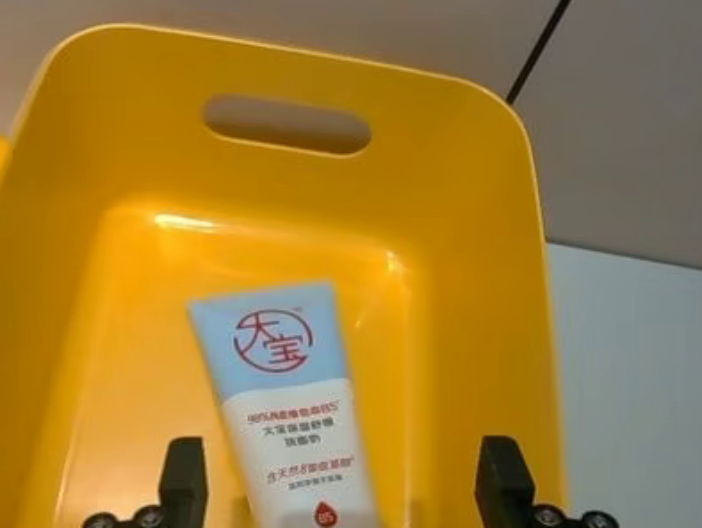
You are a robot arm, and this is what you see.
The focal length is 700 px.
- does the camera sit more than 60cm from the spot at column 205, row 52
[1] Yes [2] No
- 2
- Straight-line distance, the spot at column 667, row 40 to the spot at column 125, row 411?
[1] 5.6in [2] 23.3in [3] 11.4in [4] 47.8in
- 3
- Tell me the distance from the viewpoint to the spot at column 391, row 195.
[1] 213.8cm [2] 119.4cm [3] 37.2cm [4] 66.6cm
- 3
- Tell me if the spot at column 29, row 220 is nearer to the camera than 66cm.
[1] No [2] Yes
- 2
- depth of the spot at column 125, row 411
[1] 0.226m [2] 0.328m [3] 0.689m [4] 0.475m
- 2
